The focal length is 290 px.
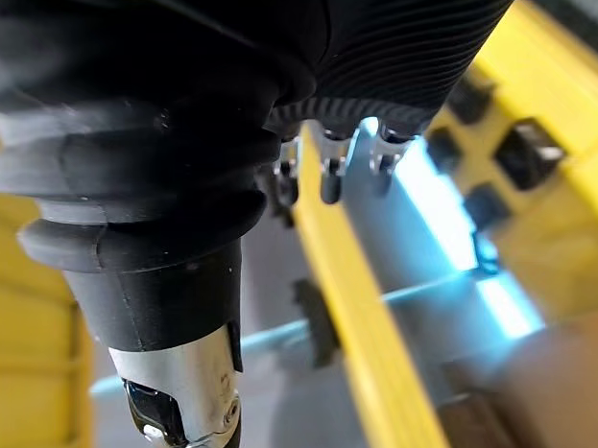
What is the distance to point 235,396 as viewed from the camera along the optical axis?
113 millimetres

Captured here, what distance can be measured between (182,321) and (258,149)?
0.164 feet

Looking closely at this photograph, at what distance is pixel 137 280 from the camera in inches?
2.51

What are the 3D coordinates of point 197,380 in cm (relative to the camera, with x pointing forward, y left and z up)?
(8.9, 3.2, -5.0)

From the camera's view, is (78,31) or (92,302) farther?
(92,302)

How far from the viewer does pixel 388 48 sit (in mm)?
72

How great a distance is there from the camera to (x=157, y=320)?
72mm

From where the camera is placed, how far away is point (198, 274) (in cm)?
6.9

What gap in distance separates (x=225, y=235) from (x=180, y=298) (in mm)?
21

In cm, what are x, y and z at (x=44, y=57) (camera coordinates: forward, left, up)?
(4.0, 3.6, 2.3)

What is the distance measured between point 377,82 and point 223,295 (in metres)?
0.075

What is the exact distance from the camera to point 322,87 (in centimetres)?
8.5

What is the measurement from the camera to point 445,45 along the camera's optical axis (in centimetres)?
7.3

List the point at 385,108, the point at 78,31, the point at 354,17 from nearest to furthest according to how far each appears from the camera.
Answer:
the point at 78,31, the point at 354,17, the point at 385,108

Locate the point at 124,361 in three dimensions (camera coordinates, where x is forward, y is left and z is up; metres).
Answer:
(0.079, 0.049, -0.039)

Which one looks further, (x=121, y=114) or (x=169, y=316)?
(x=169, y=316)

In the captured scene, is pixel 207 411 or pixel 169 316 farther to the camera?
pixel 207 411

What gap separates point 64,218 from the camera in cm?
5.5

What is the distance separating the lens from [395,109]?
0.097 meters

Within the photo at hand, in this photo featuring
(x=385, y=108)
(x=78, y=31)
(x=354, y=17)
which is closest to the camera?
(x=78, y=31)

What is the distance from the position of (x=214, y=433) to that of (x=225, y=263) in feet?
0.269
